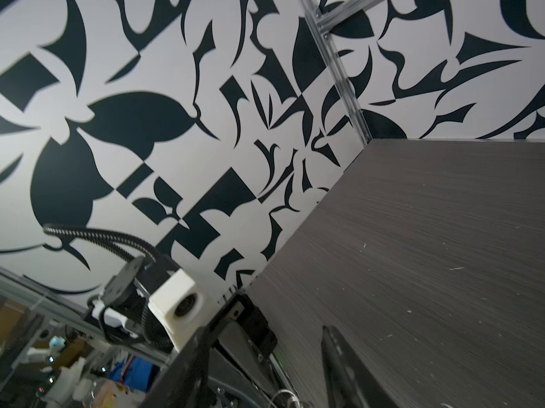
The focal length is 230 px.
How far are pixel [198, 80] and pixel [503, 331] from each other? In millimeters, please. roughly 781 millimetres
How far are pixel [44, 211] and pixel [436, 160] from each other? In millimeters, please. roughly 991 millimetres
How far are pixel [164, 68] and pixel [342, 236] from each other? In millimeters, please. roughly 627 millimetres
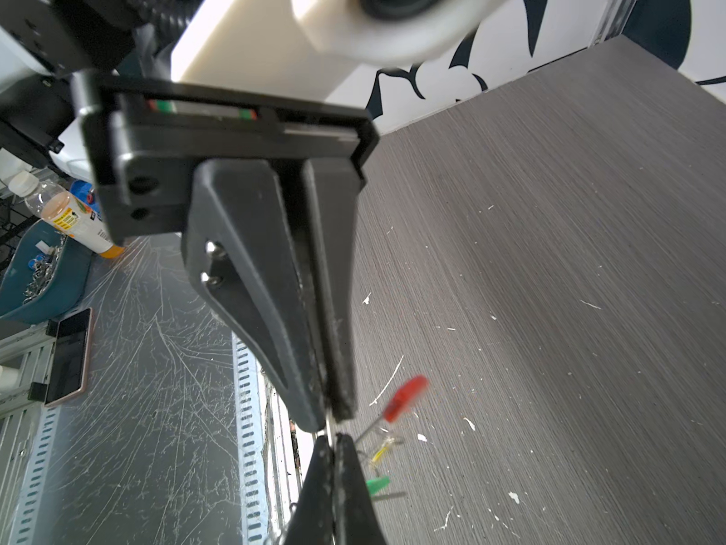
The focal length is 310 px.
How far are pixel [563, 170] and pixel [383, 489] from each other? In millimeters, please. roughly 517 millimetres
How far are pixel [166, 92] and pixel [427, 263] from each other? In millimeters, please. roughly 439 millimetres
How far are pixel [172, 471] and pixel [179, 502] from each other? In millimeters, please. roughly 40 millimetres
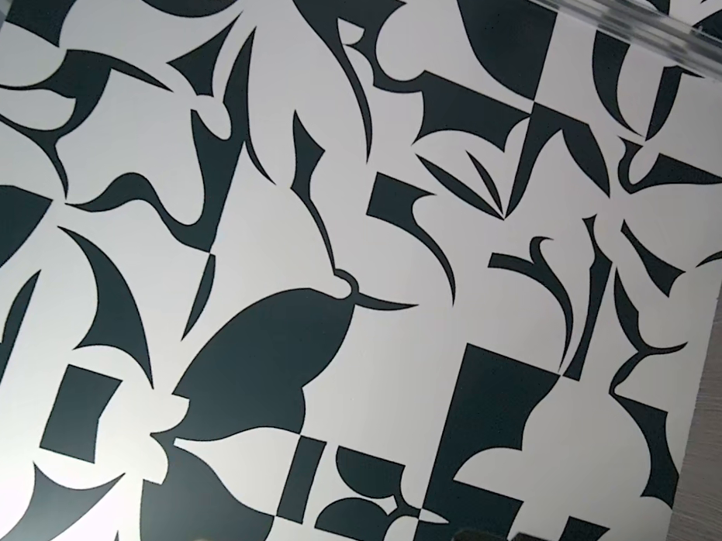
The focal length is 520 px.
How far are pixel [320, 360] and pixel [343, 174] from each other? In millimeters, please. roughly 228 millimetres
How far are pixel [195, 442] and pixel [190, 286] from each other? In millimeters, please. roughly 178 millimetres
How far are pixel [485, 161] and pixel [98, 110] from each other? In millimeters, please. roughly 485 millimetres
